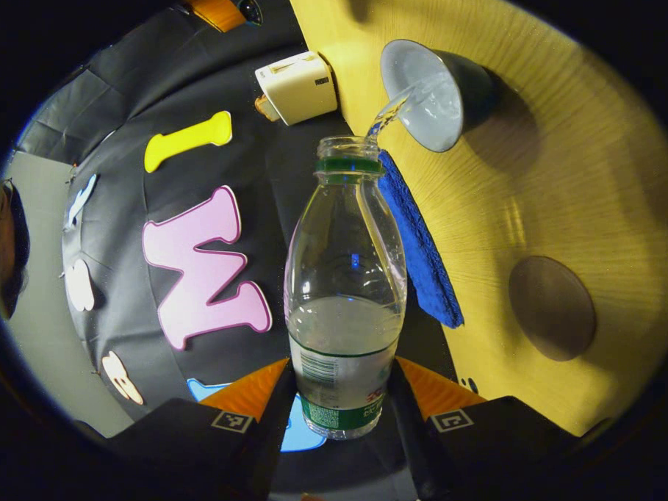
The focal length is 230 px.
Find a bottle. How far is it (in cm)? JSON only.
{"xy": [344, 274], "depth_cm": 9.4}
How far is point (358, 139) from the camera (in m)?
0.092
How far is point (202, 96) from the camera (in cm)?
50.0
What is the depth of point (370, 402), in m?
0.109
